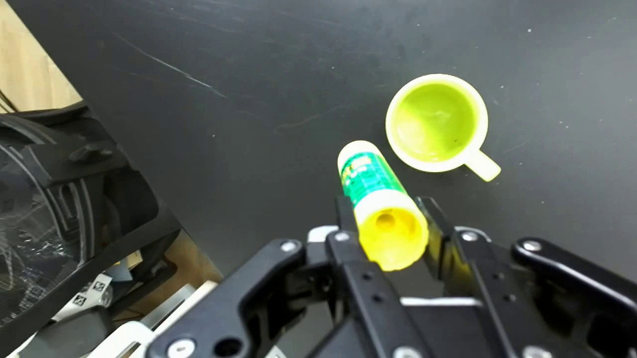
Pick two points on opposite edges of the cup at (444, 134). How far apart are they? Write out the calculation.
Actual span ≈ 8.5 cm
Edges: (438, 172), (454, 76)
Apparent span = sqrt((454 - 438)^2 + (172 - 76)^2) = 97 px
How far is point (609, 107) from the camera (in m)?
0.37
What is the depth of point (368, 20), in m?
0.41
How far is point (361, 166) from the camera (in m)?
0.20
